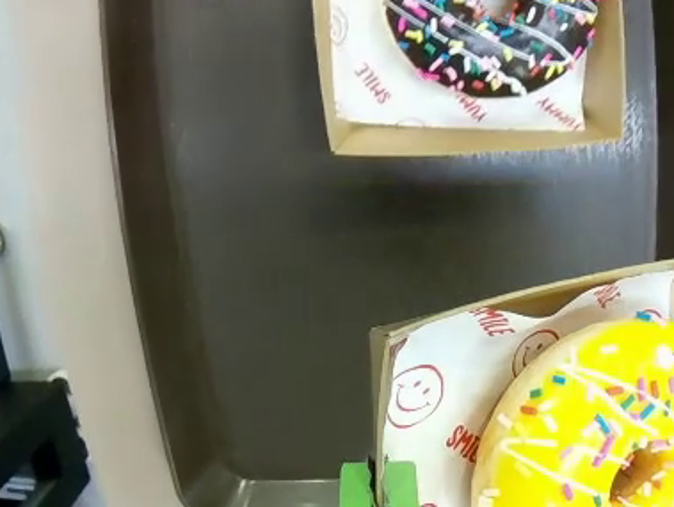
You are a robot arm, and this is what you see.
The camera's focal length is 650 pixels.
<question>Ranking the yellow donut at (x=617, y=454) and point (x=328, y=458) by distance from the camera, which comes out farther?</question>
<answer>point (x=328, y=458)</answer>
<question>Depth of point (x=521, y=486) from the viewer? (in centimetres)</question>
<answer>~15.6 centimetres</answer>
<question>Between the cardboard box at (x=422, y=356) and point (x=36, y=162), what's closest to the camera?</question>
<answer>the cardboard box at (x=422, y=356)</answer>
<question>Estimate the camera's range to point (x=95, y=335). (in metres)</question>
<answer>~0.353 metres</answer>
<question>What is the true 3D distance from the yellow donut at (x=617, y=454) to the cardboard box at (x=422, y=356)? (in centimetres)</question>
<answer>~6.1 centimetres</answer>
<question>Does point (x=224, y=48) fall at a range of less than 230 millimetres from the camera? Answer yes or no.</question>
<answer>no</answer>
